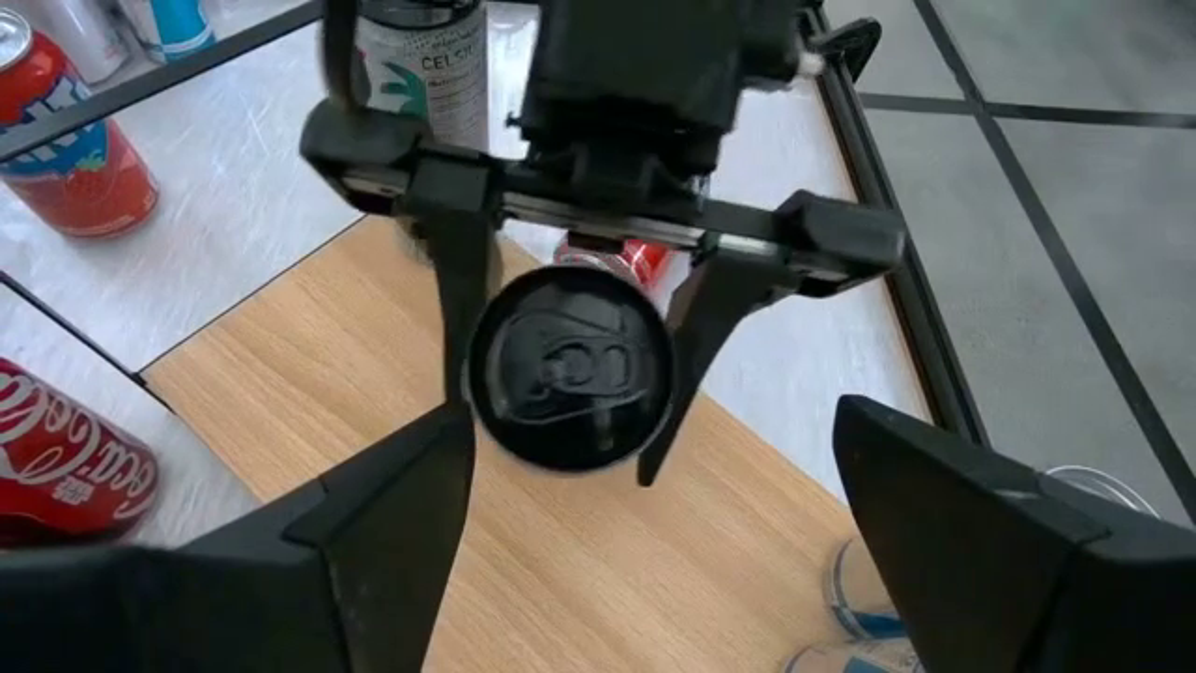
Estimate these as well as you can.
1. If the dark lid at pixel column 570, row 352 and the red-sided can at pixel column 77, row 468 were accidentally swapped, on which side of the dark lid would the red-sided can at pixel column 77, row 468 then be, left or right?
right
2. If every pixel's x is replaced by the image width minus x, which side of the red strawberry soda can at pixel column 81, row 180 does the dark lid land on, right or left?
left
3. If y counts upward from the bottom of the image, does min(y of the red strawberry soda can at pixel column 81, row 180, y of the dark lid) equal the y of the red strawberry soda can at pixel column 81, row 180?
no
4. Suppose we store range-from-camera for the dark lid and the red strawberry soda can at pixel column 81, row 180. Which gets the minimum of the two ranges, the dark lid or the red strawberry soda can at pixel column 81, row 180?
the dark lid
5. Panning which way, right or left, would be sensible if you want the red strawberry soda can at pixel column 81, row 180 centred in the shot?
left
